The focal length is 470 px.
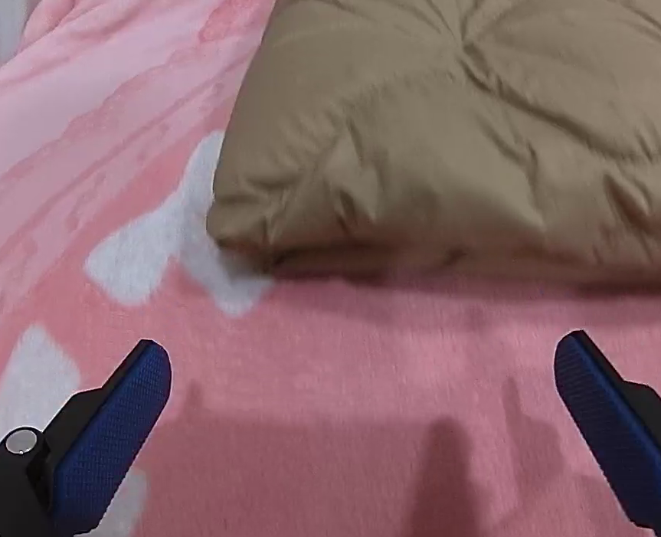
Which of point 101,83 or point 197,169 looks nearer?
point 197,169

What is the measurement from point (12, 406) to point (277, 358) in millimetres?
110

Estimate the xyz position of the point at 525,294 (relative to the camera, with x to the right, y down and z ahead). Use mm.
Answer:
(74, 12, 169)

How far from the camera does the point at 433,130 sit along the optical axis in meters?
0.13

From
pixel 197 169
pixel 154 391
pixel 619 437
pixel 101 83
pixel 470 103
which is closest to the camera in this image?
pixel 619 437

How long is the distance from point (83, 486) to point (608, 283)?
7.06 inches

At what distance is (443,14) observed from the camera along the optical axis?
0.483ft

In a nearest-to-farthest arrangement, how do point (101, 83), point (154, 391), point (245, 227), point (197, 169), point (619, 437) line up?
point (619, 437)
point (154, 391)
point (245, 227)
point (197, 169)
point (101, 83)

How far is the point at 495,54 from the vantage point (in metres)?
0.13

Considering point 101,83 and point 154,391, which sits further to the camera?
point 101,83

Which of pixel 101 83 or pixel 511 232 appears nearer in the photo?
pixel 511 232

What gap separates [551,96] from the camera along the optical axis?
0.12 meters

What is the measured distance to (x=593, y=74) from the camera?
12.3cm

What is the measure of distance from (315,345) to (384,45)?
106mm

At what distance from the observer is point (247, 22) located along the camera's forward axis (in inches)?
15.09

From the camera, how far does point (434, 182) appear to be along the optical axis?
5.00 inches

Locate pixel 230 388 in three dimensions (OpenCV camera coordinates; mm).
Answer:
(-34, 41, 155)

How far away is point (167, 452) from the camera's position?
14.0 centimetres

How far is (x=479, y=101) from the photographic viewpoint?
0.419 ft

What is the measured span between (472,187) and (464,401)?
0.229ft

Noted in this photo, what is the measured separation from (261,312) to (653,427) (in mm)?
137

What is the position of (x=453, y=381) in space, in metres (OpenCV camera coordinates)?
(0.040, 0.038, 0.151)
